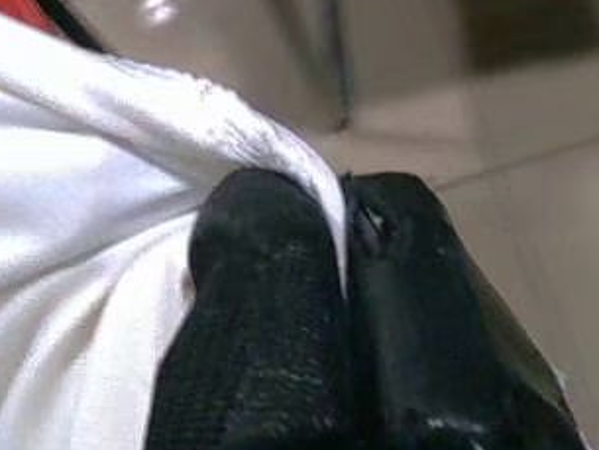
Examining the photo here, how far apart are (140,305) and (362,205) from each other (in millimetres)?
32

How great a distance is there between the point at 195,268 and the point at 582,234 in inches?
33.76

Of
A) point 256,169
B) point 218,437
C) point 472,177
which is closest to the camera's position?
point 218,437

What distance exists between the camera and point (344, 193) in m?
0.09

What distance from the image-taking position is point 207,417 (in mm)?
62

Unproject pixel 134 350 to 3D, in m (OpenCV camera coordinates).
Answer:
(-0.020, 0.015, 0.096)

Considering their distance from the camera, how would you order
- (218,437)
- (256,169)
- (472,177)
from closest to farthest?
(218,437), (256,169), (472,177)

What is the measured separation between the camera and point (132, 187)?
0.10 metres

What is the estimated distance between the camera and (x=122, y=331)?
0.322ft

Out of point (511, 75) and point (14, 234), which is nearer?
point (14, 234)

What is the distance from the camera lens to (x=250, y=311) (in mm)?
67

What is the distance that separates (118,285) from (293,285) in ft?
0.13

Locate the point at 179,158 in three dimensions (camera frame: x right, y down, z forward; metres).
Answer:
(-0.014, -0.008, 0.095)

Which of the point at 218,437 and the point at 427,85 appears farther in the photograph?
the point at 427,85

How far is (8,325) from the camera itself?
0.11 meters

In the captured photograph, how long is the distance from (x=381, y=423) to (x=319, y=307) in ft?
0.04

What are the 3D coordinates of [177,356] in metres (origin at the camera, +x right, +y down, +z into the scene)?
(-0.010, 0.011, 0.067)

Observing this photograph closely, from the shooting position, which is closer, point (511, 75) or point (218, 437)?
point (218, 437)

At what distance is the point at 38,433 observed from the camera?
10.4cm

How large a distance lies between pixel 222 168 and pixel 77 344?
3.3 centimetres

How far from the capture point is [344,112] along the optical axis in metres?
1.01

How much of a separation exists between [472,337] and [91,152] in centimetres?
5.6

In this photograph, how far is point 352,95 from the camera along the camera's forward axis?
40.24 inches
